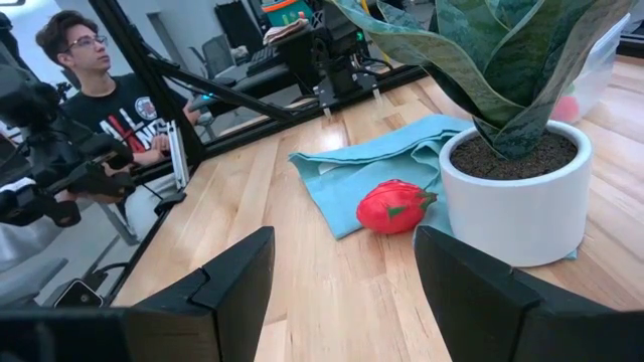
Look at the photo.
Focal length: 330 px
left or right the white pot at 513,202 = right
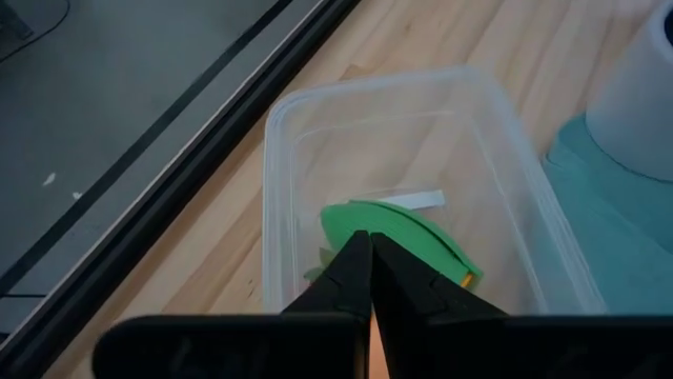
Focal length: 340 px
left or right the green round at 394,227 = right
